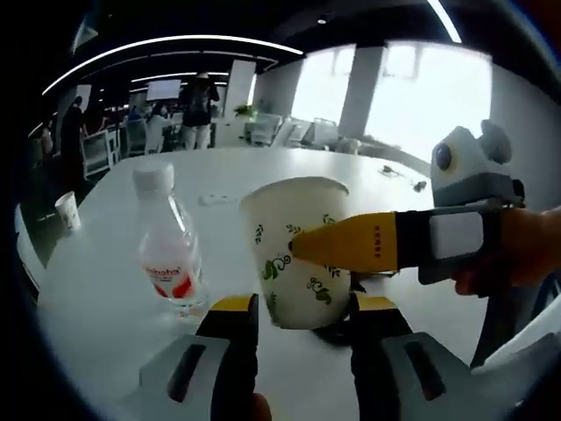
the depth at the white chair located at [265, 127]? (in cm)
281.8 cm
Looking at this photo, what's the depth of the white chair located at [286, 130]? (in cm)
166.7 cm
